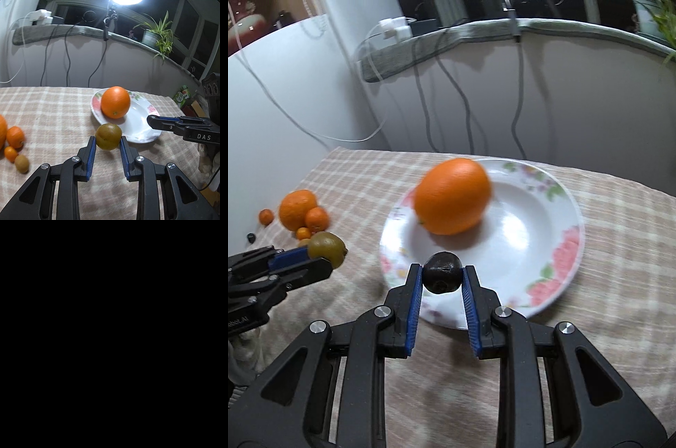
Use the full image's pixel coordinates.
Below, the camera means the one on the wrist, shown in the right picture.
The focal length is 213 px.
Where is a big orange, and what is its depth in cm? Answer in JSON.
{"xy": [452, 196], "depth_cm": 16.8}
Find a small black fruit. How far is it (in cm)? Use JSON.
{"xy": [442, 272], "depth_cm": 11.3}
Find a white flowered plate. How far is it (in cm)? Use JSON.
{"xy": [551, 241], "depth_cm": 15.7}
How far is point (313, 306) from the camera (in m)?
0.196
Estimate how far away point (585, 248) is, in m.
0.162
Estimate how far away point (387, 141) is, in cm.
64.5
